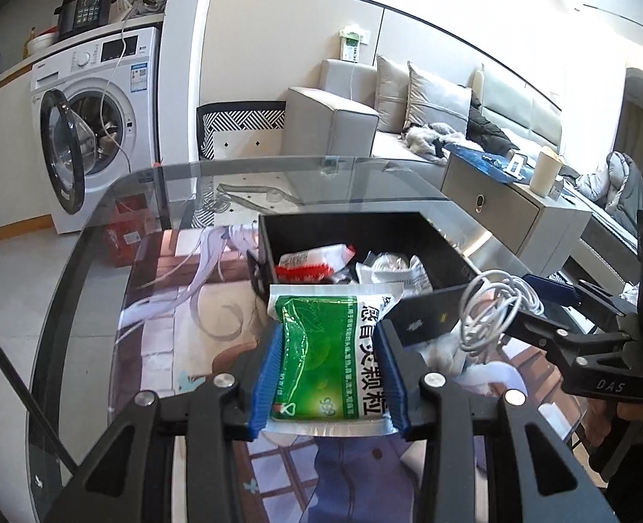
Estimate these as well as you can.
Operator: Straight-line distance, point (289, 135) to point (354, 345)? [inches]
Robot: approximately 58.0 in
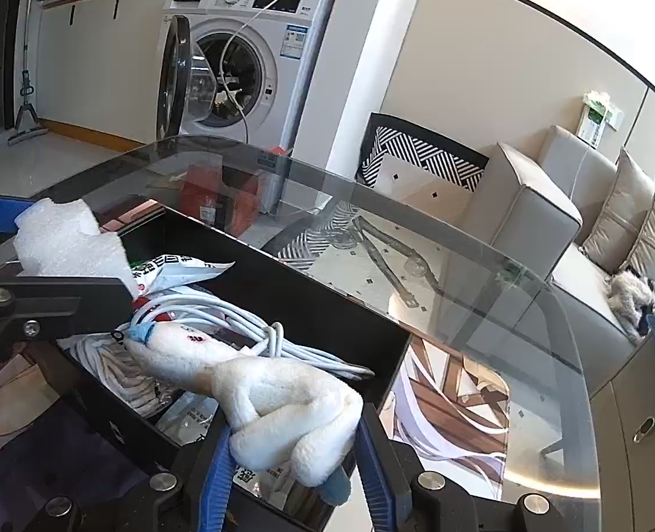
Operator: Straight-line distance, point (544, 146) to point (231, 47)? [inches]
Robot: approximately 47.1 in
